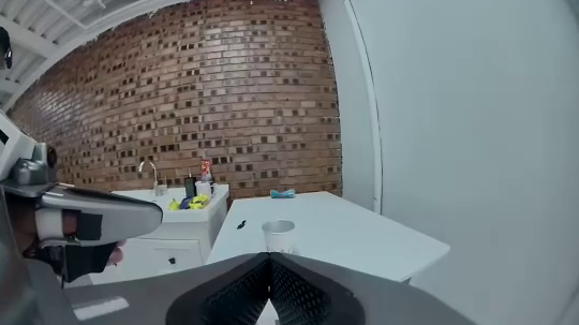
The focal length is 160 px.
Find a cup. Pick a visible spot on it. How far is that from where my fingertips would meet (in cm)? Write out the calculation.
Where the fingertips would meet: at (257, 250), depth ≈ 10.7 cm
Cup: at (278, 244), depth ≈ 31.2 cm
Forward = object depth - fingertip depth = 31.2 - 10.7 = 20.5 cm
Right of the fingertips ≈ 2.9 cm
Down from the fingertips ≈ 8.7 cm
Total distance = sqrt(forward^2 + right^2 + down^2) = sqrt(20.5^2 + 2.9^2 + 8.7^2) = 22.5 cm
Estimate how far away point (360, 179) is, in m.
0.92
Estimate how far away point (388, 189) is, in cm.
68.6
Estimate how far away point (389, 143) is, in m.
0.66
